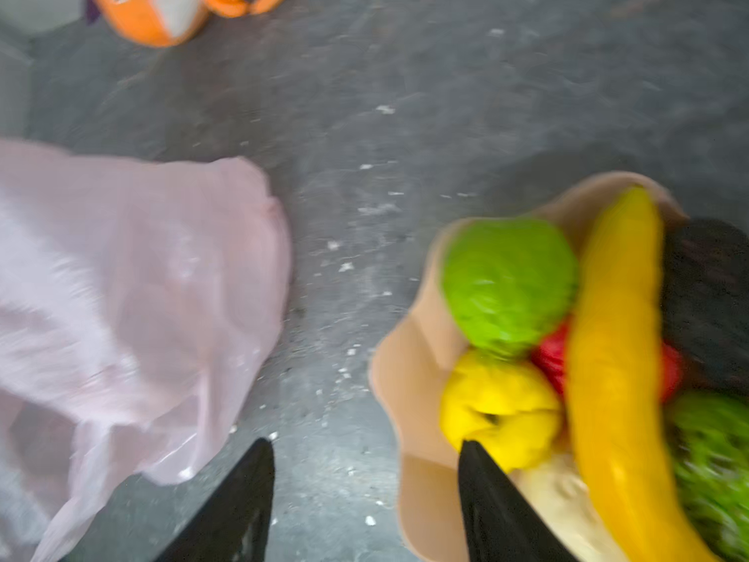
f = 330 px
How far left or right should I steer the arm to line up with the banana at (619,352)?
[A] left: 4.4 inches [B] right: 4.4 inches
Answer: B
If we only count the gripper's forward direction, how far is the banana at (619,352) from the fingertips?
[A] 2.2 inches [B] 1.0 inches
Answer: A
